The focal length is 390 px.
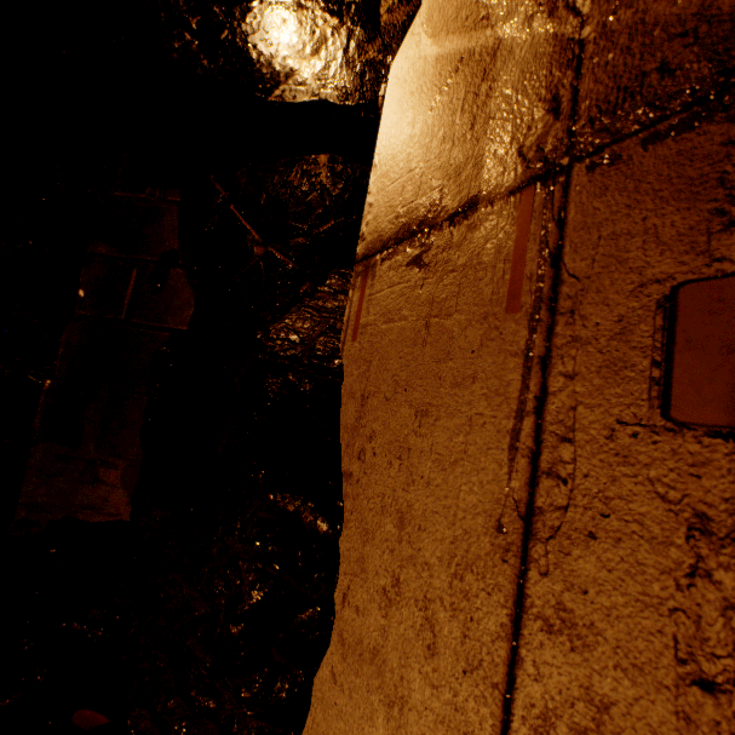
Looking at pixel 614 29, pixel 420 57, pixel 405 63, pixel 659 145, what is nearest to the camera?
pixel 659 145

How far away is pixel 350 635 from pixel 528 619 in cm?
57

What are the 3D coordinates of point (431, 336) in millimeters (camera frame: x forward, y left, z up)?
(965, -162, 79)

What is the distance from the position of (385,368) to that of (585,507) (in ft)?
2.10

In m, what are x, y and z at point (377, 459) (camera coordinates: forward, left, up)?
(1.06, -0.03, -0.25)

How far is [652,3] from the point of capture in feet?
2.08

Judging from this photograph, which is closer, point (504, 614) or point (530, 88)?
point (504, 614)

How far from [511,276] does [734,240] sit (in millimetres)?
345

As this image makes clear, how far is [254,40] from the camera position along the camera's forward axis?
1498 mm

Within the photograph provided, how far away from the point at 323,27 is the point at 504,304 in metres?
1.45

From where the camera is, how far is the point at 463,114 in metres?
1.04

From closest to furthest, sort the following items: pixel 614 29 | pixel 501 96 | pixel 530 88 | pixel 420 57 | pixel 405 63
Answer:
pixel 614 29
pixel 530 88
pixel 501 96
pixel 420 57
pixel 405 63

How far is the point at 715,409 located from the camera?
1.53 ft

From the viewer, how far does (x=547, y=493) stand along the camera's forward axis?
627 millimetres

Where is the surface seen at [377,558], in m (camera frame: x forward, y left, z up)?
(0.97, -0.03, -0.48)

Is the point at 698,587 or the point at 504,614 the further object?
the point at 504,614

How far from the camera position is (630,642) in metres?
0.50

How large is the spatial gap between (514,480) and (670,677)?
30 centimetres

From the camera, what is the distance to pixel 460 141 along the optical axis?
1.03 metres

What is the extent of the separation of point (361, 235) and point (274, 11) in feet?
2.91

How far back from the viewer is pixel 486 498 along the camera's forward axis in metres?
0.73

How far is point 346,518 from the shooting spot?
1131 mm

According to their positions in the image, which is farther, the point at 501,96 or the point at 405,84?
the point at 405,84
